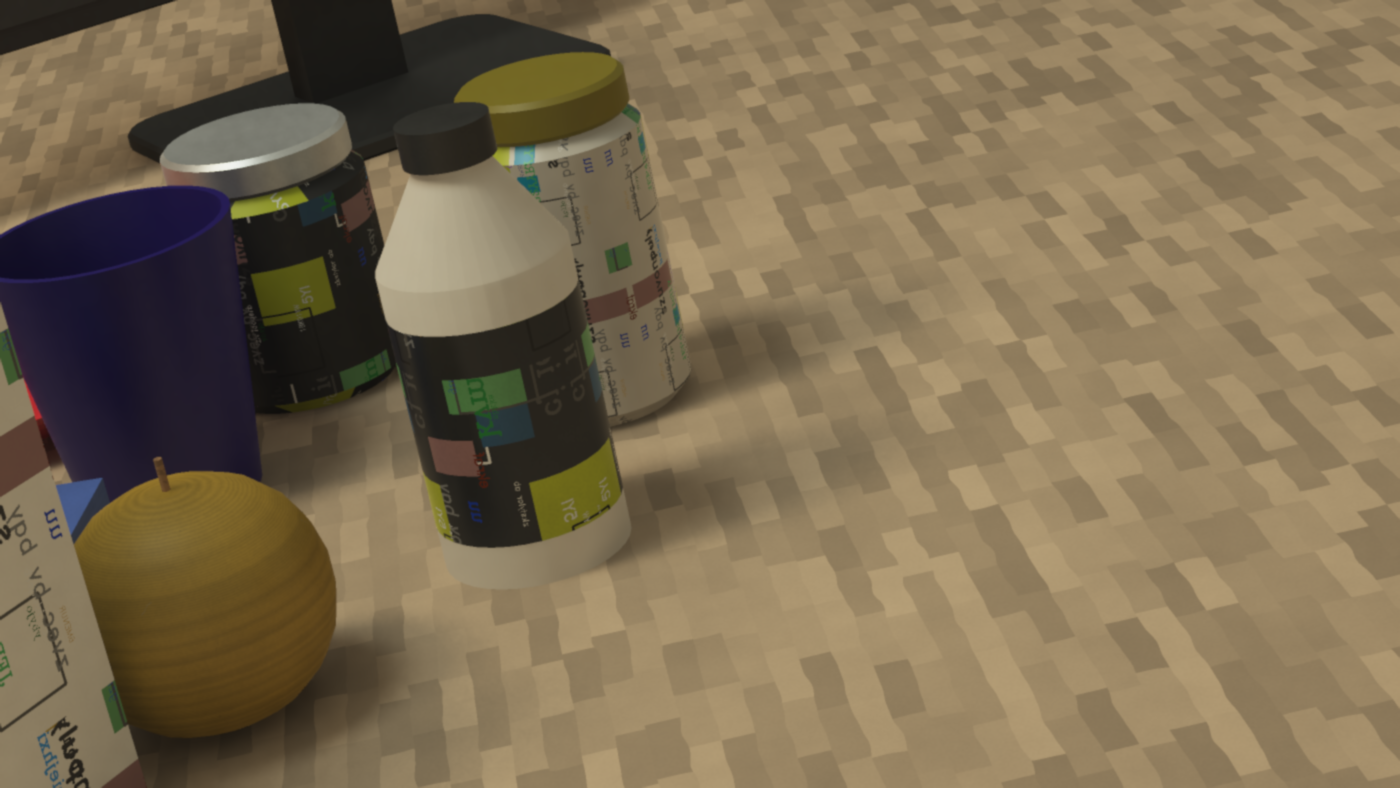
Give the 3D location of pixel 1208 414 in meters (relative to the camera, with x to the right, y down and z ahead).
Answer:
(0.166, 0.007, 0.903)

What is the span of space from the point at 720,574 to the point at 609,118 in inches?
7.06

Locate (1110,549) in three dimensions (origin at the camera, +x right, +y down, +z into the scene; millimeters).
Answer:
(123, 47, 829)

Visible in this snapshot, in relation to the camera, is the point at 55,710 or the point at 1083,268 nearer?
the point at 55,710

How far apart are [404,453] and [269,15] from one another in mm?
729

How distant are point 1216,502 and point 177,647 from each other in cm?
31.4

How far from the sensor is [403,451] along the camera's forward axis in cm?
100.0

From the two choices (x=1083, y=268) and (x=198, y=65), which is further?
(x=198, y=65)

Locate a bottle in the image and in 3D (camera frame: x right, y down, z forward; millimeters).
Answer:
(496, 363), at (-62, -9, 849)

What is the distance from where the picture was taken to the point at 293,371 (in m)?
1.042

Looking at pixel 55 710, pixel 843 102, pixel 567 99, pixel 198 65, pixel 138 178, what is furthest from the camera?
pixel 198 65

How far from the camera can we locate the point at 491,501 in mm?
867

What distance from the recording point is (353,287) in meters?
1.043

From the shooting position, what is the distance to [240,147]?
1032mm

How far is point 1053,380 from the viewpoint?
3.122 feet

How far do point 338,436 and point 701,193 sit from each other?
9.79 inches

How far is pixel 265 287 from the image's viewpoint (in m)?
1.029

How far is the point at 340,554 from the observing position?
0.928 metres
